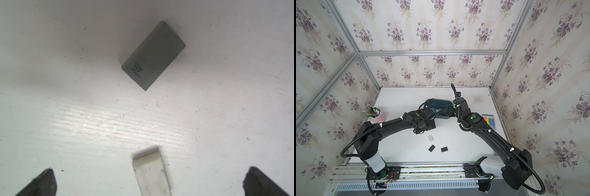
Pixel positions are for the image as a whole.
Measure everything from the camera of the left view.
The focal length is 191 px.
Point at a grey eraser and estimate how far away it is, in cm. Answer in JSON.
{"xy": [153, 55], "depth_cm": 13.7}
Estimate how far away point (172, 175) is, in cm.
17.2
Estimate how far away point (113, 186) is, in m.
0.164
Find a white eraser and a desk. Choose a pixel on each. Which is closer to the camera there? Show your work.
White eraser: at (153, 179), depth ≈ 15.8 cm
Desk: at (0, 49), depth ≈ 12.8 cm
Depths: 12.8 < 15.8
Closer: desk
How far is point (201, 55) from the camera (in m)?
0.152
